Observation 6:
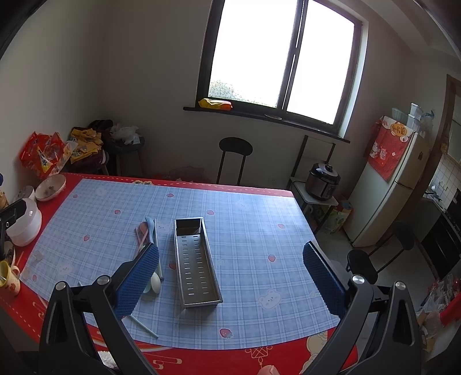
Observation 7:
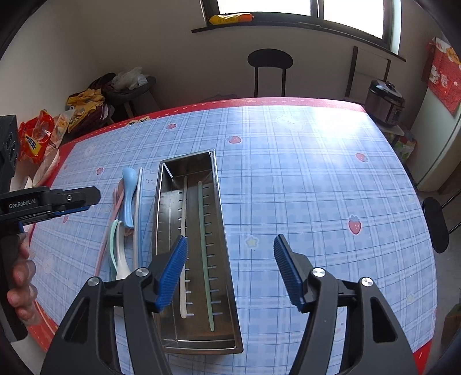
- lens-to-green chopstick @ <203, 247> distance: 0.236 m
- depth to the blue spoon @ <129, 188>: 0.293 m
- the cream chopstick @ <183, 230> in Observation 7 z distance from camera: 0.254 m
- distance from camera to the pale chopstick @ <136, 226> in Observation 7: 0.257 m
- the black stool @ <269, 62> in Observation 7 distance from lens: 0.751 m
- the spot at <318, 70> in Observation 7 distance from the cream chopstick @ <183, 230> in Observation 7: 1.268 m
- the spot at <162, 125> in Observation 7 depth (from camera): 0.431 m
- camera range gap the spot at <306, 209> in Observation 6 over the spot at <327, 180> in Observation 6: 0.329 m
